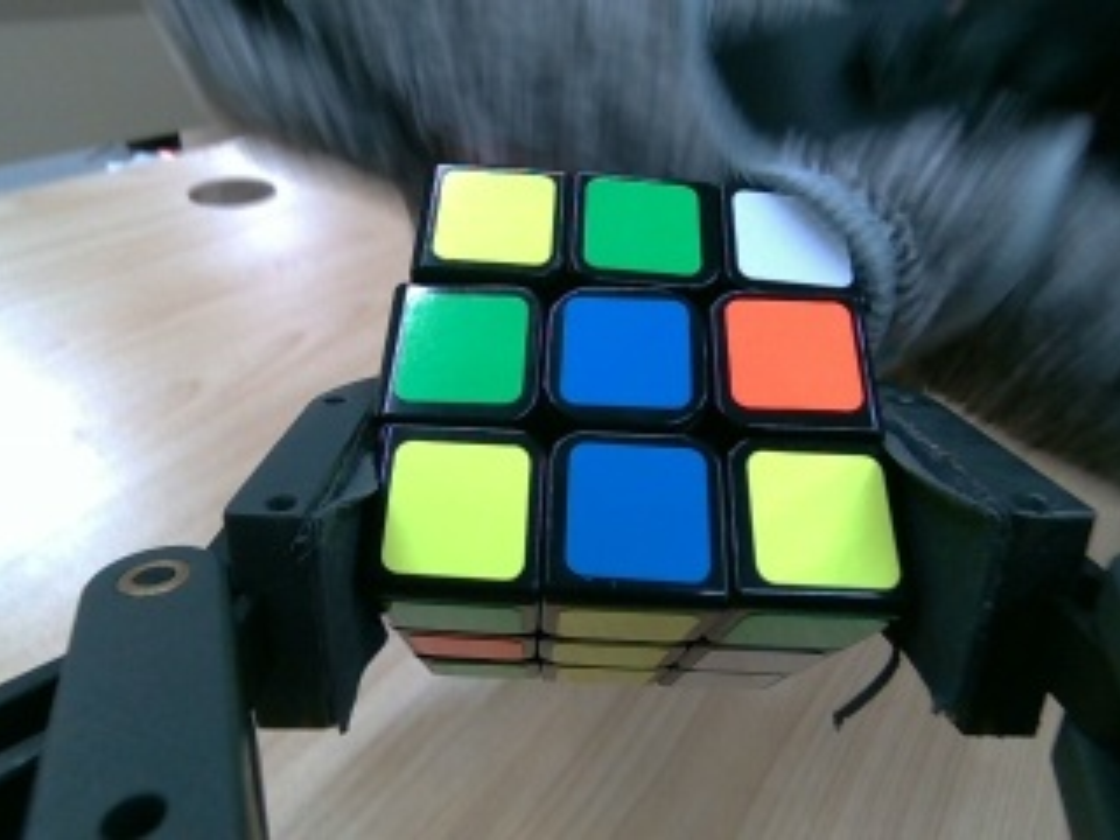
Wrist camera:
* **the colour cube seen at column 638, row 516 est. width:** 5.7cm
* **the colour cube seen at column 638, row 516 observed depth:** 8.1cm
